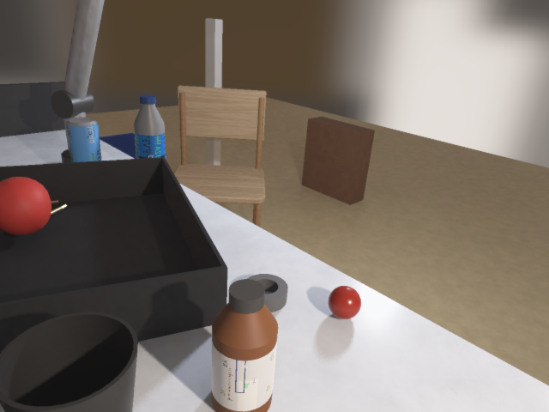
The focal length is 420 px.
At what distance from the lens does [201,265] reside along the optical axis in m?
0.56

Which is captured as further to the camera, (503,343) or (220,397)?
(503,343)

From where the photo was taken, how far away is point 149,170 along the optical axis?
0.78 m

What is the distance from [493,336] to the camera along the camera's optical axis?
1772 millimetres

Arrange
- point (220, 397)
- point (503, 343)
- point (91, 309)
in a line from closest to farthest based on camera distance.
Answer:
point (220, 397) → point (91, 309) → point (503, 343)

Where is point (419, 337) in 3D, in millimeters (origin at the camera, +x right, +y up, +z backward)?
(168, -153, -484)

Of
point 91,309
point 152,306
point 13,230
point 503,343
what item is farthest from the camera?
point 503,343

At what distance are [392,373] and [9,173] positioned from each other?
65.9 centimetres

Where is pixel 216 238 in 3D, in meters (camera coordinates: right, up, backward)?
(-0.093, -0.052, -0.668)

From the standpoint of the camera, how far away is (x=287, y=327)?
0.48m

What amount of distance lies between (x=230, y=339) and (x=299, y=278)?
0.26 m

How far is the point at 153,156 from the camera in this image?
0.83 metres

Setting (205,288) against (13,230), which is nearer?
(205,288)

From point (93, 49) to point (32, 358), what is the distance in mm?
672

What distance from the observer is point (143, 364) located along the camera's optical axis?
16.55 inches

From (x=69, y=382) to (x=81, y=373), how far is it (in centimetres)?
1.1

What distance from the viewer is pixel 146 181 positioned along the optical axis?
0.79 metres

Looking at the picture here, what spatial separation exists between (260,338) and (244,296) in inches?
1.46

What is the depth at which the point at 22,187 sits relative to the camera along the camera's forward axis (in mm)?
572

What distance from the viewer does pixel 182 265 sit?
0.58m

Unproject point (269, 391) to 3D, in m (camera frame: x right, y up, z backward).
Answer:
(-0.004, -0.166, -0.372)

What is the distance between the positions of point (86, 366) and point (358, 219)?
2522 millimetres

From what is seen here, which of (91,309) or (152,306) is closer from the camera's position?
(91,309)
